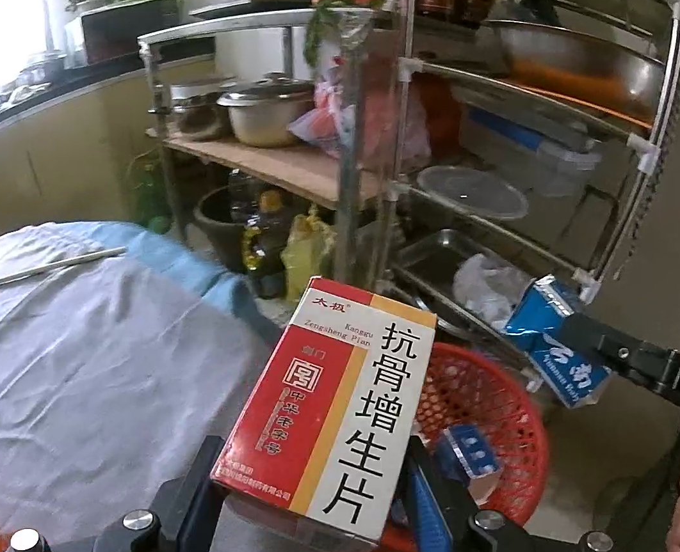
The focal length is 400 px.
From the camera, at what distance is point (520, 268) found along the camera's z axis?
67.4cm

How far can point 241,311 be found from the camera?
38.2 cm

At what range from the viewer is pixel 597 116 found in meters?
0.341

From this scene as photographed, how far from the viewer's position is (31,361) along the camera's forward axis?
315mm

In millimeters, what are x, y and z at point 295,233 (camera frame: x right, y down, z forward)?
(-92, -91, 826)

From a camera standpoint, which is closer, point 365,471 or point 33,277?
point 365,471

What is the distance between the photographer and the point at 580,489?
78.8 centimetres

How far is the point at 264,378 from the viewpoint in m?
0.108

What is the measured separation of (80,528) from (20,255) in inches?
18.66

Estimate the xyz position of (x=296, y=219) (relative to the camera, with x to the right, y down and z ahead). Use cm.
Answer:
(-9.1, -12.0, 82.3)

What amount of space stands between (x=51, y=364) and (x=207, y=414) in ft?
0.634

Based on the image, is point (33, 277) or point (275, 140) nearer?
point (33, 277)

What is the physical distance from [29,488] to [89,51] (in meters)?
1.676

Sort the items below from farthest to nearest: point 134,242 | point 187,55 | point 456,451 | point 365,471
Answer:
point 187,55
point 134,242
point 456,451
point 365,471

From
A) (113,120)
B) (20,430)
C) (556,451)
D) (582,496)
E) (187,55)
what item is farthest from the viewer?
(187,55)

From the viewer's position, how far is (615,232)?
0.380 m

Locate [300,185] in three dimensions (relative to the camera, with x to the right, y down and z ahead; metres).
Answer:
(-0.064, -0.154, 0.655)

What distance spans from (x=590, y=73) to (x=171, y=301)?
0.554 metres

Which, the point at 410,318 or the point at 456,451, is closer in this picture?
the point at 410,318

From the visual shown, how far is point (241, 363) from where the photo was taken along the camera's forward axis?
0.319 metres

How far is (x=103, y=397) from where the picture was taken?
291 mm

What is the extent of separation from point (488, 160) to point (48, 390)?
76.7 centimetres

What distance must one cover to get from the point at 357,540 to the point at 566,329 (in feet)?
0.502
